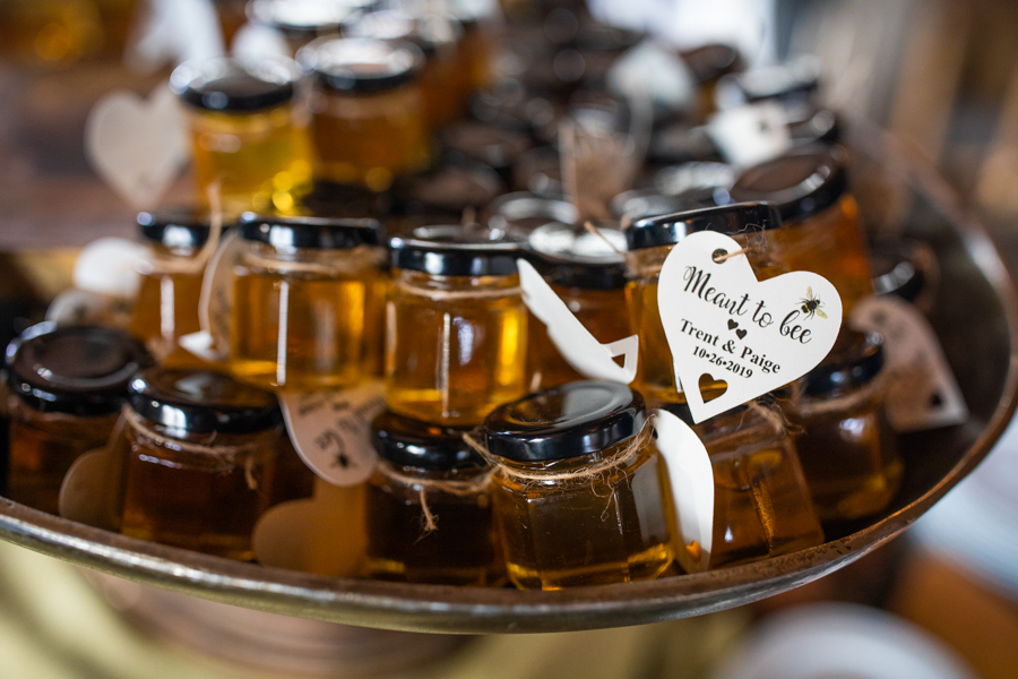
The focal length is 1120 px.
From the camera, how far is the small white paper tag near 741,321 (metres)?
Roughly 0.288m
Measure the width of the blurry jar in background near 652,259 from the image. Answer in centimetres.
Roughly 4.1cm
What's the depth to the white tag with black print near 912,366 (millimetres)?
Roughly 399mm
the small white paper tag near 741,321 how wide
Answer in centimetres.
Roughly 4.6cm
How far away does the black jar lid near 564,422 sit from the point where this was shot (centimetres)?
Roughly 29.0cm
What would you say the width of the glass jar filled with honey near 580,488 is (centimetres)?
Roughly 4.5cm
